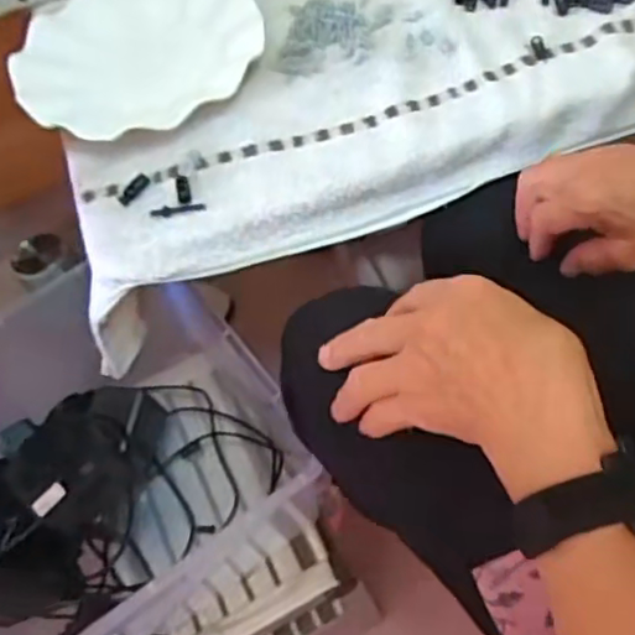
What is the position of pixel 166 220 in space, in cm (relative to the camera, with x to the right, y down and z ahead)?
(-9.5, -6.3, 49.9)

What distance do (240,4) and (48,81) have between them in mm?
155

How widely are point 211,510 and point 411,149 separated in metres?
0.389

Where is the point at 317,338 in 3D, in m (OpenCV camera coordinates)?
(0.002, 0.014, 0.509)

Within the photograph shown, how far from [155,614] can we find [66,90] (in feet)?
1.398

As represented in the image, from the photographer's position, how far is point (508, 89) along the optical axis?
1.708 feet

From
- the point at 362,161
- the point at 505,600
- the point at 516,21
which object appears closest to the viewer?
the point at 505,600

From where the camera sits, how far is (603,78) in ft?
1.686

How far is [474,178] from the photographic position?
20.74 inches

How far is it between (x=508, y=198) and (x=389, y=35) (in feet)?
0.535

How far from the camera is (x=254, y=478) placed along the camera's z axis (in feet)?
2.300

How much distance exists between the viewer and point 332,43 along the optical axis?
0.574m

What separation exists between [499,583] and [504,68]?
0.359 metres

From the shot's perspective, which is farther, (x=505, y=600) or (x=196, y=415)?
(x=196, y=415)

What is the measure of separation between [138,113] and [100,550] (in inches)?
15.34

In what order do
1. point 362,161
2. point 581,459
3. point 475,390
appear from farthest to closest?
point 362,161
point 475,390
point 581,459

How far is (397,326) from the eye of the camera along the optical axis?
0.391 meters

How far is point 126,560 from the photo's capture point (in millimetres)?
684

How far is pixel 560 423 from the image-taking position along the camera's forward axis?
30.3 cm

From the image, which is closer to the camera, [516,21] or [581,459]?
[581,459]

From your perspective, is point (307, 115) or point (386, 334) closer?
point (386, 334)

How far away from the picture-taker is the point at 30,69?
23.10 inches

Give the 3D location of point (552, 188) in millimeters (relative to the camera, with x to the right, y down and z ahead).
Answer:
(152, -83, 456)
